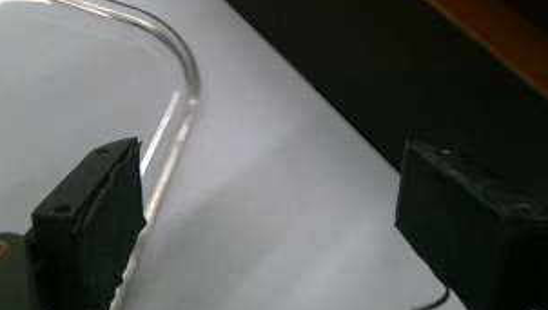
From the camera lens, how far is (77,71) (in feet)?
0.502

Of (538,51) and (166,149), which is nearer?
(166,149)

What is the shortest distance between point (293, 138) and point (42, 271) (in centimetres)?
11.3

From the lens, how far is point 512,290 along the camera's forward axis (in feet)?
0.236

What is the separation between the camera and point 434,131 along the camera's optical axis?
139 mm

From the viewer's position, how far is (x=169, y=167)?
14.5 centimetres

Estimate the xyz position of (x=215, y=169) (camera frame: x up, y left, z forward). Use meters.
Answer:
(-0.005, 0.023, 0.149)

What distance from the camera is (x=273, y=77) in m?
0.174

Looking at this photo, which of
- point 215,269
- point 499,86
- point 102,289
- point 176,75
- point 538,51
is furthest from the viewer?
point 538,51

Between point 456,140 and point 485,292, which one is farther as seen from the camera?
point 456,140

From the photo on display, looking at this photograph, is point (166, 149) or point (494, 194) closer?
point (494, 194)

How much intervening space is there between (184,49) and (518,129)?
0.414 ft

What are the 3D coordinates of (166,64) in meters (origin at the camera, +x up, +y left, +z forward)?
(0.039, 0.047, 0.164)

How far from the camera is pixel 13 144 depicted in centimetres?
13.4

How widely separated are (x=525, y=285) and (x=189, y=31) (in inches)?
6.00

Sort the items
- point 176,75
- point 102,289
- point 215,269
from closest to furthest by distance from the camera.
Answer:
point 102,289, point 215,269, point 176,75

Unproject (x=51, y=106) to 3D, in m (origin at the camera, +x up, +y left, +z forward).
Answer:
(0.019, 0.086, 0.144)

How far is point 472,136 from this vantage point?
12.9cm

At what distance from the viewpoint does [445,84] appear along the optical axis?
125mm

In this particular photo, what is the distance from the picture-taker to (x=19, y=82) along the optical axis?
0.145m

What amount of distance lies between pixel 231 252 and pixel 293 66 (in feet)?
0.283

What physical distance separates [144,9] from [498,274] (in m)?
0.166

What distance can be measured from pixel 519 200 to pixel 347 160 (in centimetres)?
9.2
